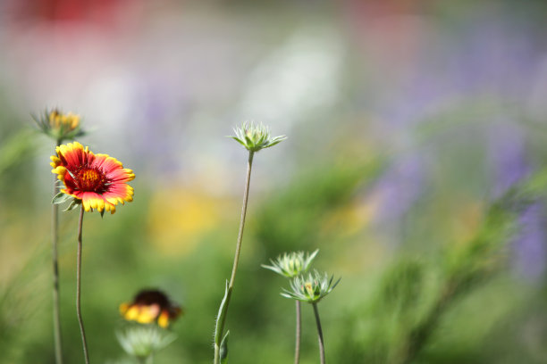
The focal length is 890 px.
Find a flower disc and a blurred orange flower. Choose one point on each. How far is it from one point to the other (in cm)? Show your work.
Flower disc: at (92, 177), depth ≈ 58.0 cm
Blurred orange flower: at (150, 309), depth ≈ 66.3 cm
Difference across the image ≈ 10.1 cm
Depth difference = 66.3 − 58.0 = 8.3 cm
Distance = √(difference across the image² + depth difference²) = √(10.1² + 8.3²) = 13.1 cm
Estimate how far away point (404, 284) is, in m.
0.815
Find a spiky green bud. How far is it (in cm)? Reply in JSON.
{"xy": [255, 136], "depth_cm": 57.2}
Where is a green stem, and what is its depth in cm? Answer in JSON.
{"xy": [236, 260], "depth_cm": 55.9}
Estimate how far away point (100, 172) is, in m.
0.595
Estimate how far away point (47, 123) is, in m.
0.631
